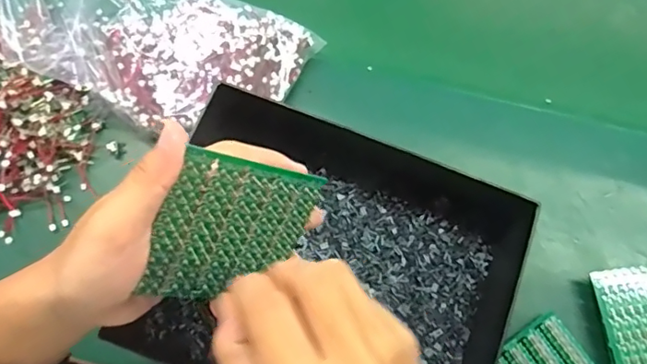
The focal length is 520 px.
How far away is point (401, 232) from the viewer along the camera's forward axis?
386 mm

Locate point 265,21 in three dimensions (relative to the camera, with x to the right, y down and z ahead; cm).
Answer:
(-4.8, -13.3, 43.8)

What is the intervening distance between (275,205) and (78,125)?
245 mm

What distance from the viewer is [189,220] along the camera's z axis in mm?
258

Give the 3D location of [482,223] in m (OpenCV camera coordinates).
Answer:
(0.120, 0.032, 0.391)

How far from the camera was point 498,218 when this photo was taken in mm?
365

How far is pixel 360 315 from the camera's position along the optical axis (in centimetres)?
21.5

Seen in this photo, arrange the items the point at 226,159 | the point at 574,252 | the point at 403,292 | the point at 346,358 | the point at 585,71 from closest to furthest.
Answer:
the point at 346,358 < the point at 226,159 < the point at 403,292 < the point at 574,252 < the point at 585,71

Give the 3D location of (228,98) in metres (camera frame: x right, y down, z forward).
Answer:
(-0.065, -0.057, 0.358)

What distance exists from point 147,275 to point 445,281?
21.5 centimetres

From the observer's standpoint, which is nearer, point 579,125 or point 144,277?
point 144,277

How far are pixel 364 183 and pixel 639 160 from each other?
0.841 feet

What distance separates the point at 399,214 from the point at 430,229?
0.086 ft

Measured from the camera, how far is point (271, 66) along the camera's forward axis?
43.7 centimetres

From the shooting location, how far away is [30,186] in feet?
1.400

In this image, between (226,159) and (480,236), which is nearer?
(226,159)

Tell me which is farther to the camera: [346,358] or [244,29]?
[244,29]

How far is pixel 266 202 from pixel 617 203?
1.075ft

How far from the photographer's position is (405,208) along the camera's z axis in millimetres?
392

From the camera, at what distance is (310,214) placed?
0.301 metres

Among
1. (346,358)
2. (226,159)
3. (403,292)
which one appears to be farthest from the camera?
(403,292)

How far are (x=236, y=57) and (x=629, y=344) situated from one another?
378 millimetres

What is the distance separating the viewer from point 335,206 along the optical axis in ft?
1.260
